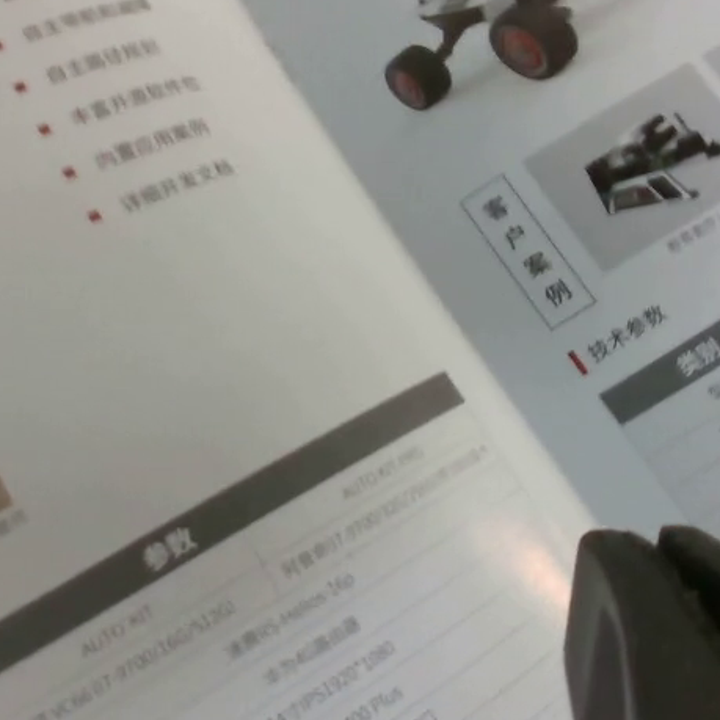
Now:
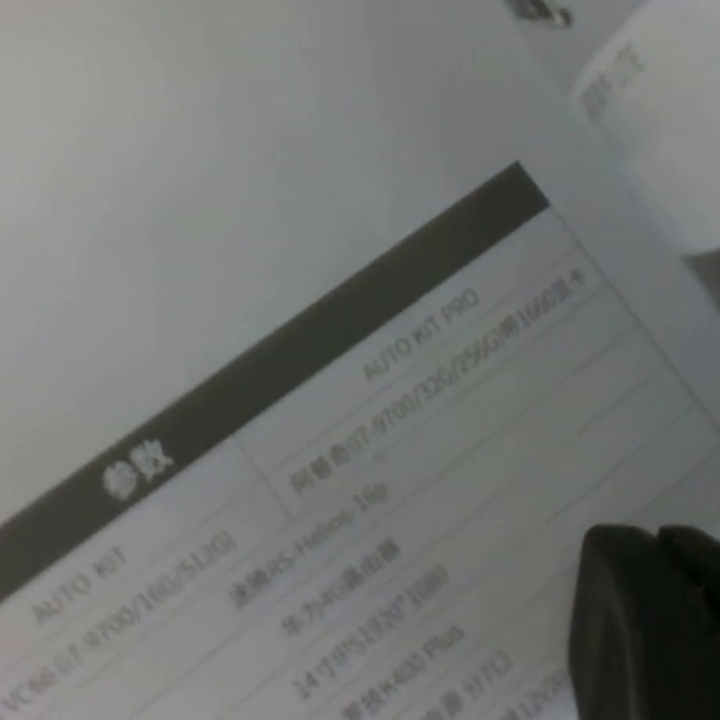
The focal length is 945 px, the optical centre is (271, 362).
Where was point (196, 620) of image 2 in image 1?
[190, 669]
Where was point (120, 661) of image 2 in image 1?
[139, 696]
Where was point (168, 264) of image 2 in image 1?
[175, 431]
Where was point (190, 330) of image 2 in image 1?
[188, 474]
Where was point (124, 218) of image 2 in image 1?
[147, 401]
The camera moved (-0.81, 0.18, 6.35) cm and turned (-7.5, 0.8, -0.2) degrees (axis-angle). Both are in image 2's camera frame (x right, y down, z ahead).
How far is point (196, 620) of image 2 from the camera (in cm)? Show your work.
In image 1: (190, 669)
Lens distortion: small
Without the rotation = (190, 669) rotated by (7.5, -0.8, 0.2) degrees = (179, 537)
Shift in y = 537 − 620 = -83 px
Pixels from centre = 537 − 362 = 175 px
Depth = (focal length × move down − pixels from centre × move ahead) ÷ shift = (945 × 0.18 − 175 × 6.35) ÷ (-83) = (170.1 − 1111.25) ÷ (-83) = -941.15 ÷ (-83) = 11.3 cm
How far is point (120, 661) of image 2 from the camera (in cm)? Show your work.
In image 1: (139, 696)
Lens distortion: small
Without the rotation = (139, 696) rotated by (7.5, -0.8, 0.2) degrees = (130, 562)
Shift in y = 562 − 661 = -99 px
Pixels from centre = 562 − 362 = 200 px
Depth = (focal length × move down − pixels from centre × move ahead) ÷ shift = (945 × 0.18 − 200 × 6.35) ÷ (-99) = (170.1 − 1270) ÷ (-99) = -1099.9 ÷ (-99) = 11.1 cm
